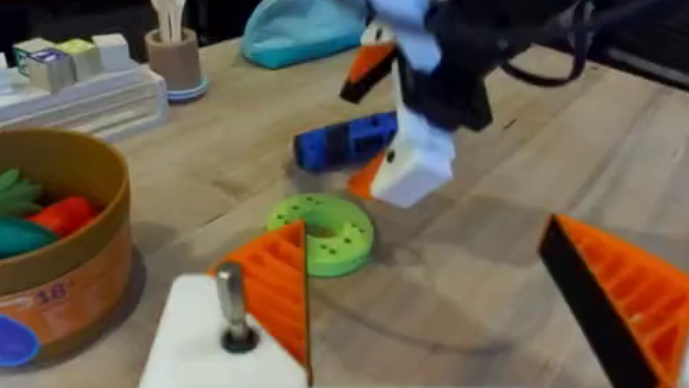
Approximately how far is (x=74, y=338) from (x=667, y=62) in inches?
70.24

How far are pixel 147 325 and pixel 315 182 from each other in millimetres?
222

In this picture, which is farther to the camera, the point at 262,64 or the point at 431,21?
the point at 262,64

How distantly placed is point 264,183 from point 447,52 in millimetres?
219

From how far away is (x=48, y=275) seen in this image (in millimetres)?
254

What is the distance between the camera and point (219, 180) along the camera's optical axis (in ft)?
1.578

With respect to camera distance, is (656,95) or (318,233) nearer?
(318,233)

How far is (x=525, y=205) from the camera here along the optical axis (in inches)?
20.33

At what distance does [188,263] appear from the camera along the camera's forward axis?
388mm

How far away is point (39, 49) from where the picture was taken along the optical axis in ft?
1.557

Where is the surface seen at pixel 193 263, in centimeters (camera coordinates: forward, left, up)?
(38.8, 11.9, -5.4)

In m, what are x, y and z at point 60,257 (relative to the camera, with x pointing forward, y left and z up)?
(0.255, 0.149, -0.033)

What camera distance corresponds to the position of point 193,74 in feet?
1.947

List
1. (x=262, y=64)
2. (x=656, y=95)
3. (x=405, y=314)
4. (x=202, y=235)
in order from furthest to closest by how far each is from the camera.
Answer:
(x=656, y=95) > (x=262, y=64) > (x=202, y=235) > (x=405, y=314)

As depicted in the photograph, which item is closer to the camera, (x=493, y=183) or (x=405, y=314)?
(x=405, y=314)

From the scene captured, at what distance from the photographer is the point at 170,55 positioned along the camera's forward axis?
22.23 inches

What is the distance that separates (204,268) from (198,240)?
0.108ft

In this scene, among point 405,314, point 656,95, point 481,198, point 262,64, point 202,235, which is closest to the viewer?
point 405,314

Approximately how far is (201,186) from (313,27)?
14.32 inches

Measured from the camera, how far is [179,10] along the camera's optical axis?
591 mm

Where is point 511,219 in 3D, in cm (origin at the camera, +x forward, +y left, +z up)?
(49.3, -15.6, -2.5)

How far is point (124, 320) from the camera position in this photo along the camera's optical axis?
33.5 cm

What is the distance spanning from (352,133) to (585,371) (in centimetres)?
28.6
